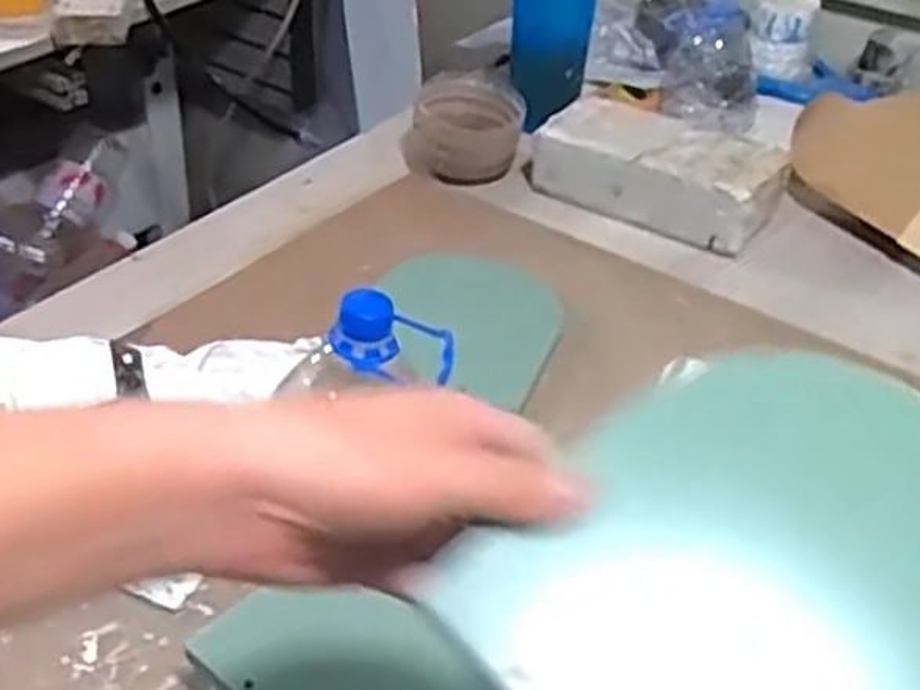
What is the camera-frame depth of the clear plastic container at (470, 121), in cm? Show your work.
Edge pixels: (402, 135), (521, 135)
Physical span across the line of sight ≈ 11.4 cm
Apparent span = 521 - 402 = 119 px
Focal length ≈ 1060 px
Distance from the camera = focal length × physical span / apparent span = 1060 × 11.4 / 119 = 101.5 cm
